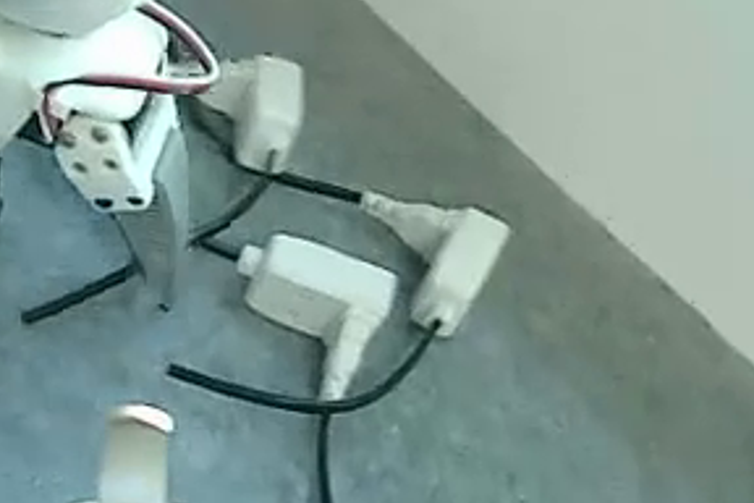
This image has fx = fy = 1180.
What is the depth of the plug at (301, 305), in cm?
44.4
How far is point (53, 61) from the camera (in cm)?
33.0
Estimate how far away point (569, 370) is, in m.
0.478
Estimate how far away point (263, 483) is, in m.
0.399
